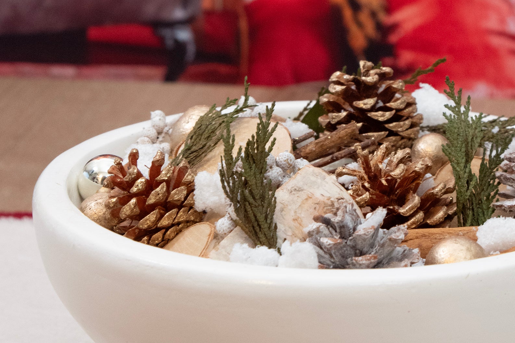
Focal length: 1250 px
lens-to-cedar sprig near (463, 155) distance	66.9 cm.
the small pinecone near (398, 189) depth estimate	63.7 cm.
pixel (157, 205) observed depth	63.0 cm.
